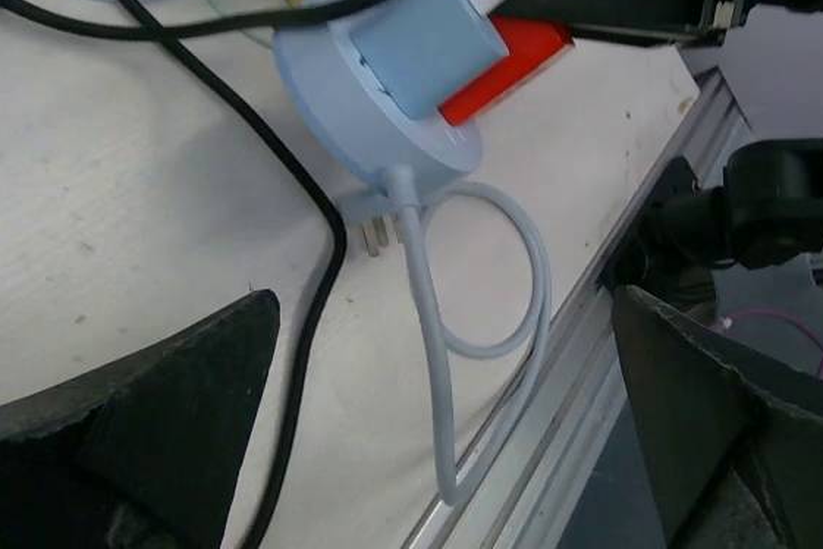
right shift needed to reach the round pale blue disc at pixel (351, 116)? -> No
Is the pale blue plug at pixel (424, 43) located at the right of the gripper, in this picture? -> No
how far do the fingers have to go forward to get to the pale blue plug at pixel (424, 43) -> About 10.1 cm
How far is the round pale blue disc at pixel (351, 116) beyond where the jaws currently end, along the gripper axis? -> About 7.8 cm
